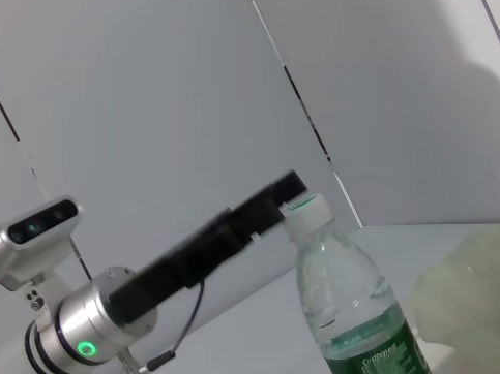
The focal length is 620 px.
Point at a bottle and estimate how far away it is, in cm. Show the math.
Location: (352, 311)
Edges: (310, 327), (390, 288)
Size in pixels = sqrt((390 - 310)^2 + (327 - 288)^2) = 89 px
True size: about 5.8 cm
Depth = focal length * true size / size in pixels = 620 * 5.8 / 89 = 40.4 cm
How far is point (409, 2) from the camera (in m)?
0.71
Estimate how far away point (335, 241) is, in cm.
40.8
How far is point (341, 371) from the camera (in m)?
0.40
